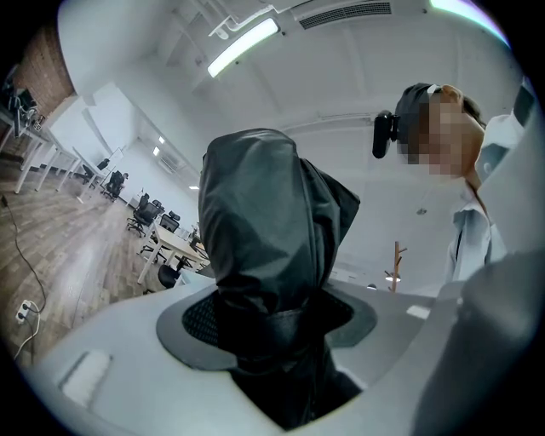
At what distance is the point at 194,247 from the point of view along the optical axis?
2.672 m

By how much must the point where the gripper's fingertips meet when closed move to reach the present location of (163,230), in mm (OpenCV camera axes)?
(-2067, 251, 1962)

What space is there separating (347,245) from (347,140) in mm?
4681

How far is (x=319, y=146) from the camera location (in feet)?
7.837

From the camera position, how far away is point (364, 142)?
1825 mm

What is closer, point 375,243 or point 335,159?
point 335,159

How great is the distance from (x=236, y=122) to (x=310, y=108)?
175.1 centimetres

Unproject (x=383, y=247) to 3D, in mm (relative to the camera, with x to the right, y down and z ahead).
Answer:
(4535, 1296, 4010)

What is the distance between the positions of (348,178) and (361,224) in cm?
204.8

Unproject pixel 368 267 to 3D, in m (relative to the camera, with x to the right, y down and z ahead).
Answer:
(5.358, 2.875, 5.631)

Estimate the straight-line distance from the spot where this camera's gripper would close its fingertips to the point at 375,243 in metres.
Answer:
5.869

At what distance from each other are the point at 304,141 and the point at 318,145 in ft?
0.978

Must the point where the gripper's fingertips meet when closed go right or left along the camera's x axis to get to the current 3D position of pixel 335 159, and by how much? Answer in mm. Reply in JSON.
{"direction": "right", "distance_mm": 1427}

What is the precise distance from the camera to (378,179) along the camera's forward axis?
7.431ft

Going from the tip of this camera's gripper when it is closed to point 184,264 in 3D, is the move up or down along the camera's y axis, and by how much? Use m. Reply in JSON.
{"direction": "down", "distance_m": 0.684}

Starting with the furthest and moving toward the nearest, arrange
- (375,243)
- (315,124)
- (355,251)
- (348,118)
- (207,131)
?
(355,251)
(375,243)
(207,131)
(315,124)
(348,118)

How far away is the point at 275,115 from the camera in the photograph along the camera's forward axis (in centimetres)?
208.0

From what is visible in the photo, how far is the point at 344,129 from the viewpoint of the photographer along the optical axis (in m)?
1.701

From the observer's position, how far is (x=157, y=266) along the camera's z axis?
2.111 metres

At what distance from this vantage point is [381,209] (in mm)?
2869

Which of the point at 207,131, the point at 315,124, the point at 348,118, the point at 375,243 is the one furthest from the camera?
the point at 375,243

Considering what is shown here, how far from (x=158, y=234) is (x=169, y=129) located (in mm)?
2023

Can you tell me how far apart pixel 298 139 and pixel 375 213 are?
2979 mm

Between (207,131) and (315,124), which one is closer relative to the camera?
(315,124)

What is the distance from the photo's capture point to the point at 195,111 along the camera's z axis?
2108mm

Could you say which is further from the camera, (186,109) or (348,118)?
(186,109)

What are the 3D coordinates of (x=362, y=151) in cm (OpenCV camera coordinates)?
(178.8, -122.3, 199.5)
